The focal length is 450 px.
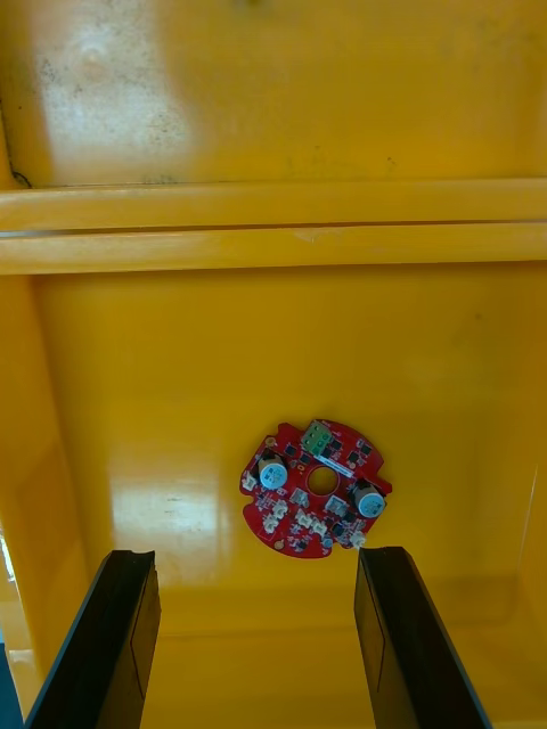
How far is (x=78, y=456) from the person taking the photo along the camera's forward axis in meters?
0.276

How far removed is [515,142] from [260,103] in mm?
132

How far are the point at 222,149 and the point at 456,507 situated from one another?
262mm

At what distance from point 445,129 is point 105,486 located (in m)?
0.282

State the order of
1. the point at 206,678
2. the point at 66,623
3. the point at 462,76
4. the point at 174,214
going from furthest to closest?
1. the point at 206,678
2. the point at 66,623
3. the point at 462,76
4. the point at 174,214

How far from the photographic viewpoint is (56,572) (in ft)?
0.862

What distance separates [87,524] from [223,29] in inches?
11.61

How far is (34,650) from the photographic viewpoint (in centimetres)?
23.8

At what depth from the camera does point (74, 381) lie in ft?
0.855

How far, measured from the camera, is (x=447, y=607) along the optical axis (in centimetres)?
32.1

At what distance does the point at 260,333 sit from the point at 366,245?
93mm

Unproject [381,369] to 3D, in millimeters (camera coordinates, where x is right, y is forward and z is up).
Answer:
(69, 262, -9)

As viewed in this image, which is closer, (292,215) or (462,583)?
(292,215)

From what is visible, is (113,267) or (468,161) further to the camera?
(468,161)

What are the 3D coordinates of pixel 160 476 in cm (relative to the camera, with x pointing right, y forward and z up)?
(-6.4, 28.1, -7.7)

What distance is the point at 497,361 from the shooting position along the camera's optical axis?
26.3 cm

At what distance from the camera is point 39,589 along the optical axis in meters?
0.243

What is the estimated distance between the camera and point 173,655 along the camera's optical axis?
31.3 centimetres

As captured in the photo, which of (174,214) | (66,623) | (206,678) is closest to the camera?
(174,214)

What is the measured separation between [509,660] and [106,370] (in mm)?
334

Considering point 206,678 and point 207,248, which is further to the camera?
point 206,678

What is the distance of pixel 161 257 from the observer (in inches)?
7.00

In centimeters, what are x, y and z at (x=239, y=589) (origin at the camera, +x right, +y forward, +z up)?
(-1.6, 31.0, -16.5)
